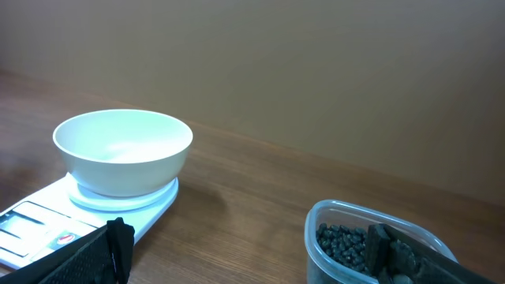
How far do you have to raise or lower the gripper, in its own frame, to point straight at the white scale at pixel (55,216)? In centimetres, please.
The gripper should go 13.1 cm down.
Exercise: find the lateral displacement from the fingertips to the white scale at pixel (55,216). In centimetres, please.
22.7 cm to the left or so.
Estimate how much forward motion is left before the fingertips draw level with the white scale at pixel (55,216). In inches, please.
6.2 in forward.
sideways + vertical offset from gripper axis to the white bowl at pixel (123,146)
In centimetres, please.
Move the gripper 20.2 cm to the left and 10.3 cm down.
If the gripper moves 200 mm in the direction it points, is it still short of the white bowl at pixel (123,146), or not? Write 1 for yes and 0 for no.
1
